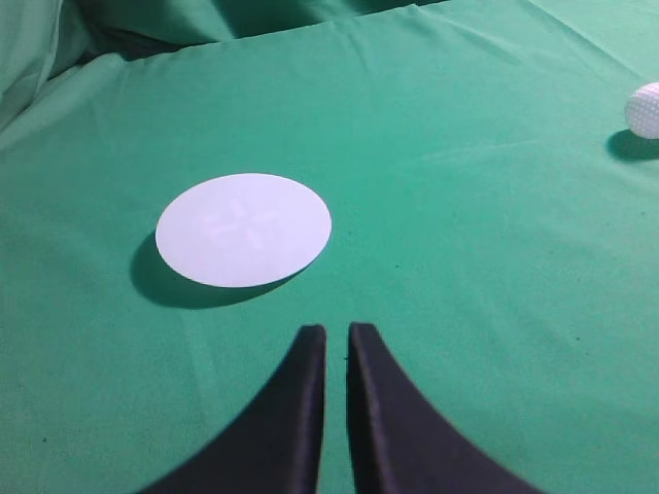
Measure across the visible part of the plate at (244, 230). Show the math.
Physical size: about 11.8 cm
Opposite edges: (155, 235), (331, 224)
Apparent size = sqrt((331 - 155)^2 + (235 - 224)^2) = 176 px
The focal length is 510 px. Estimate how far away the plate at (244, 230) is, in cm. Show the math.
Distance from the camera = focal length * physical size / apparent size = 510 * 11.8 / 176 = 34.2 cm
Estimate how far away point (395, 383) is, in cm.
9.0
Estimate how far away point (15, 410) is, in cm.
26.3
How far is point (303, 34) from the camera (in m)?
0.65
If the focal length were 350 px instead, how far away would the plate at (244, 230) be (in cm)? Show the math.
Distance from the camera = focal length * physical size / apparent size = 350 * 11.8 / 176 = 23.5 cm
